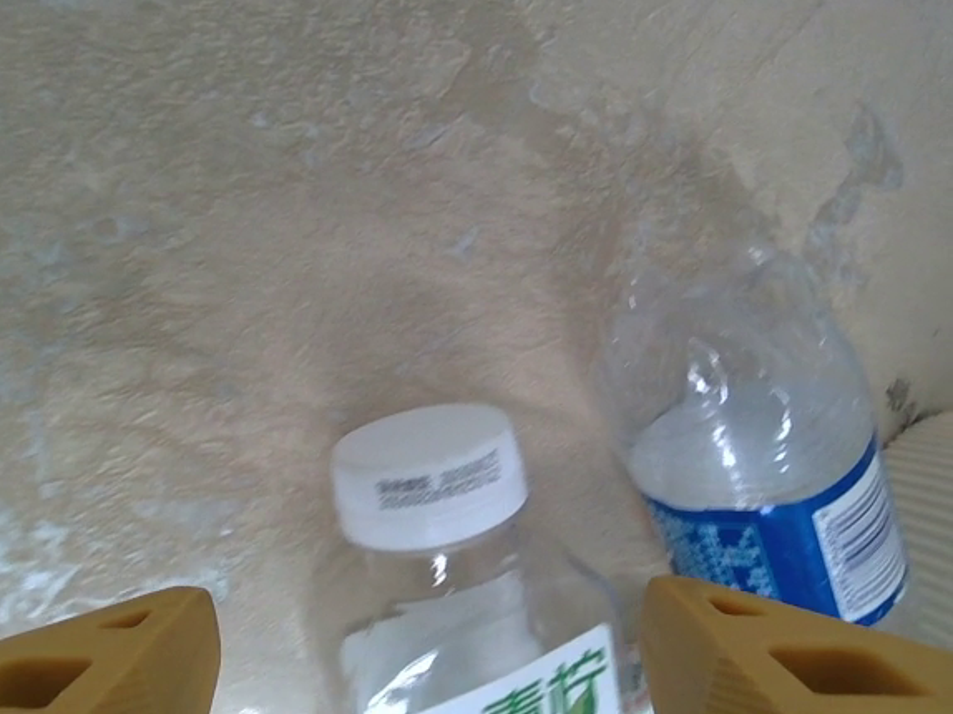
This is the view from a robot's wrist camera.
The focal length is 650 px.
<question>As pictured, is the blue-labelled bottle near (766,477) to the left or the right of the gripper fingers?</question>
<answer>right</answer>
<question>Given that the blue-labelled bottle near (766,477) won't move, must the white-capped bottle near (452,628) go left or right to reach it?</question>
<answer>right</answer>
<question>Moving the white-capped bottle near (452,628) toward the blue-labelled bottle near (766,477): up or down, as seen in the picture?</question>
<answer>up</answer>
